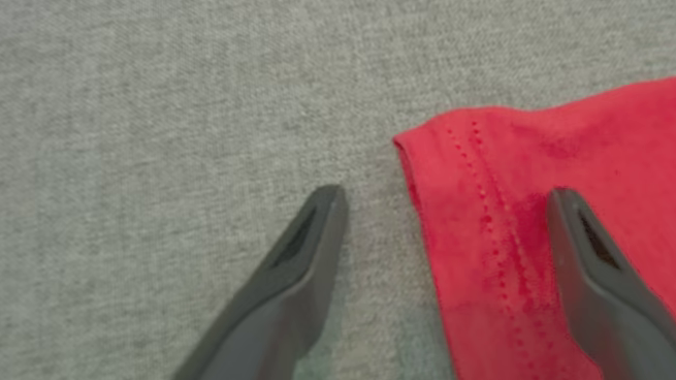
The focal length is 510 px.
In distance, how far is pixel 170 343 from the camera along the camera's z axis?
0.10 m

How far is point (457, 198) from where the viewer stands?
10.1 centimetres

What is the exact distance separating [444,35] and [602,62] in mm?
38

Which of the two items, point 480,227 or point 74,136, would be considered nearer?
point 480,227

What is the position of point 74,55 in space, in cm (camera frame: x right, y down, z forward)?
(-6.1, -3.2, 12.9)

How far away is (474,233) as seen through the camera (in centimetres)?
9.9

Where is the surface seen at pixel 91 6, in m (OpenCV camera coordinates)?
(-0.060, -0.045, 0.133)

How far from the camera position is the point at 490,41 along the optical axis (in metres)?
0.12

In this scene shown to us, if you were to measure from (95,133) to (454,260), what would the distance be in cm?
8.3

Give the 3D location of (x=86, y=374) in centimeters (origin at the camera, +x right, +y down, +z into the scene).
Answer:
(-4.7, 3.5, 10.4)

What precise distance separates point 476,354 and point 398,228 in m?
0.03

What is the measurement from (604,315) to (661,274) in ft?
0.10

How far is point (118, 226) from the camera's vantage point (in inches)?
4.44

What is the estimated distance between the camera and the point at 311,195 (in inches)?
3.98

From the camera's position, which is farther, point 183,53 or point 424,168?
point 183,53

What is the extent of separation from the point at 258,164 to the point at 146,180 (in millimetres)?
24

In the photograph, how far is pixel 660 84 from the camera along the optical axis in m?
0.10

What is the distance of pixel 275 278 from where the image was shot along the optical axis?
8.4 cm

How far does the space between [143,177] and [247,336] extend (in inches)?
2.12

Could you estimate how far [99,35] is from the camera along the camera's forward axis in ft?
0.43
